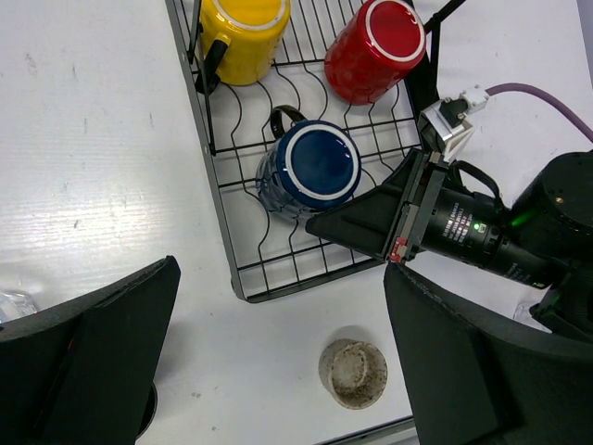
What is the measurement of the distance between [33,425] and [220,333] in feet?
1.090

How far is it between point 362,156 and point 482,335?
1.305ft

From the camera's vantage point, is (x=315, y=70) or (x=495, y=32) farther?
(x=495, y=32)

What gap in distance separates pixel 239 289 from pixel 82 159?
0.209 meters

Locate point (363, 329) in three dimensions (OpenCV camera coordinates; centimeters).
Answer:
(8.4, 12.9, 44.5)

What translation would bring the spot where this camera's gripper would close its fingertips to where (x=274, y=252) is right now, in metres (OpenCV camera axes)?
(-0.018, 0.014, 0.268)

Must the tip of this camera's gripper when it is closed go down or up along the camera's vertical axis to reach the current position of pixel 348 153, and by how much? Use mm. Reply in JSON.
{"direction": "up", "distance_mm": 84}

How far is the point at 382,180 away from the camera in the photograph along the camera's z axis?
0.468m

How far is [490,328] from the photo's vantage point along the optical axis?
8.0cm

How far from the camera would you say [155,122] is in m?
0.394

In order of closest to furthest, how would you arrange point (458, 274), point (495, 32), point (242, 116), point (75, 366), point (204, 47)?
point (75, 366) < point (204, 47) < point (242, 116) < point (458, 274) < point (495, 32)

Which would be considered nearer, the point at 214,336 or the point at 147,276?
the point at 147,276

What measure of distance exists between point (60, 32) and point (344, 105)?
0.321m

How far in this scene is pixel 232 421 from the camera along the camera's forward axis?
38.7 centimetres

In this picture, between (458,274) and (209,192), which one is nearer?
(209,192)

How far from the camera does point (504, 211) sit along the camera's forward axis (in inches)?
11.31

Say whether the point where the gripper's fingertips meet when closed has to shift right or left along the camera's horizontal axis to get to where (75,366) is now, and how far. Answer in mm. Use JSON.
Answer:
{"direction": "left", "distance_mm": 44}

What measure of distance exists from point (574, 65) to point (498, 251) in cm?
55.4

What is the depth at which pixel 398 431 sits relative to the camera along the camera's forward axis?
0.445 meters

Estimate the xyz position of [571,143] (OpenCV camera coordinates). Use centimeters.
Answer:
(46.1, -13.6, 59.9)

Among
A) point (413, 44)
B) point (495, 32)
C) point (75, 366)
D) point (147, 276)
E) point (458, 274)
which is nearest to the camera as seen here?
point (75, 366)

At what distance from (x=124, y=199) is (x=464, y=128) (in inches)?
13.31

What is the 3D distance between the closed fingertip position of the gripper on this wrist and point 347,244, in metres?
0.186

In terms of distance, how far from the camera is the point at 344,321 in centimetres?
43.9

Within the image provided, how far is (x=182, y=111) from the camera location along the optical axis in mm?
404

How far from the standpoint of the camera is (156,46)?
40.3 centimetres

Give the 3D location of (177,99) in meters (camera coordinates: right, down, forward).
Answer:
(-0.132, -0.140, 0.404)
